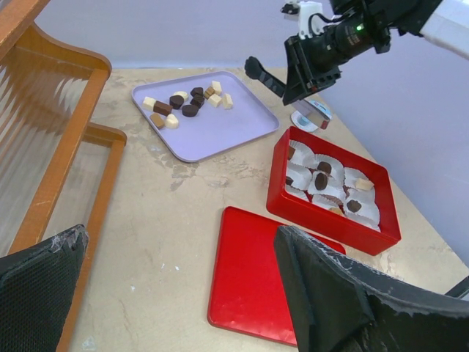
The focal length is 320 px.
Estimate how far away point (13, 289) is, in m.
0.087
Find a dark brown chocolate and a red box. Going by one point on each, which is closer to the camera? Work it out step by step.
Dark brown chocolate: at (189, 109), depth ≈ 67.4 cm
Red box: at (314, 218), depth ≈ 56.9 cm
Compare the depths: 56.9 < 67.4
Answer: red box
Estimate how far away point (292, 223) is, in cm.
60.4
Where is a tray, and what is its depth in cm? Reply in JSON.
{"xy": [209, 133], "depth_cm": 66.6}
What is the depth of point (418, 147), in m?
0.761
